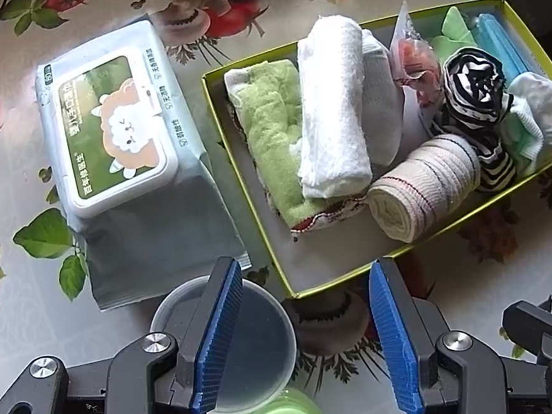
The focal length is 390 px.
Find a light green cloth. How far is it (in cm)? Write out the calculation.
Location: (264, 92)
Edge pixels: (258, 63), (298, 225)
Apparent span = sqrt((298 - 258)**2 + (225 - 63)**2) = 167 px
Physical span ~ 10.3 cm
Depth = focal length * physical span / apparent span = 390 * 10.3 / 167 = 24.1 cm
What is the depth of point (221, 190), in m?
0.25
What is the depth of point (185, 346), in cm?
7.9
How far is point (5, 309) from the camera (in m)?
0.20
